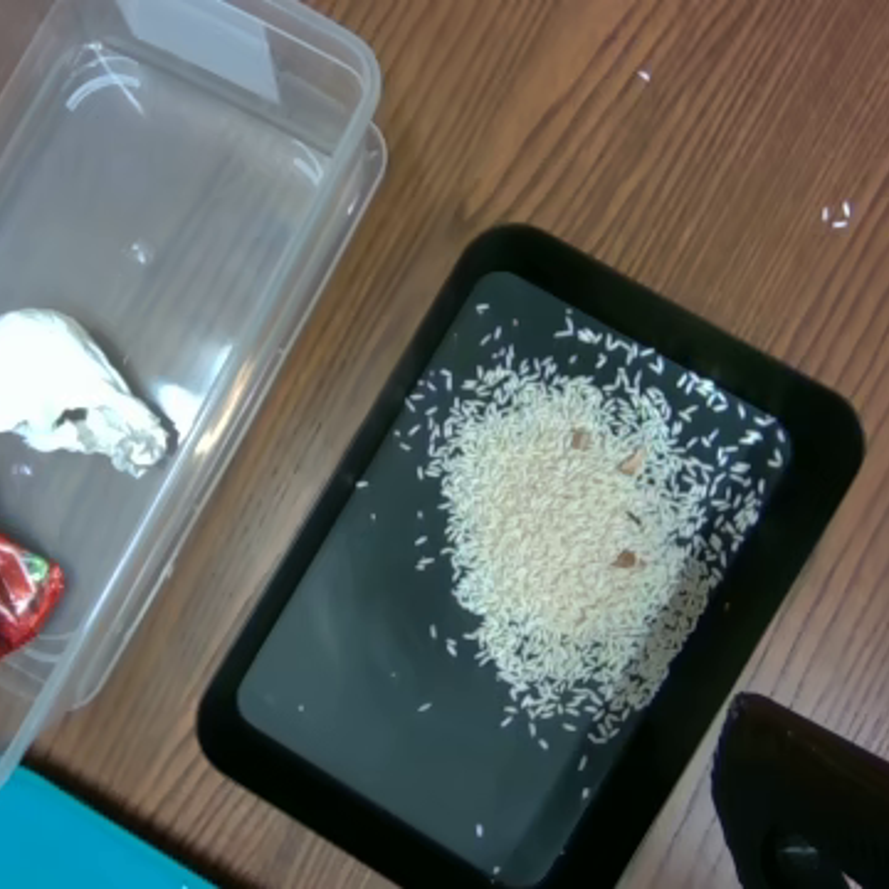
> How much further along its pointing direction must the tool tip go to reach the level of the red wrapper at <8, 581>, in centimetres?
24.1 cm.
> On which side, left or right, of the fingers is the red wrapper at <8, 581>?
Left.
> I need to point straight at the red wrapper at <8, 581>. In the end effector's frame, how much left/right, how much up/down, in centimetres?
Left 15.2 cm / down 14.4 cm.
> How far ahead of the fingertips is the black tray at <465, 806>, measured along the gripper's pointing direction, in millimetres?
197 mm.
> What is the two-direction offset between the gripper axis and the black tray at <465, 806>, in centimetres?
Right 6.2 cm / down 23.8 cm.
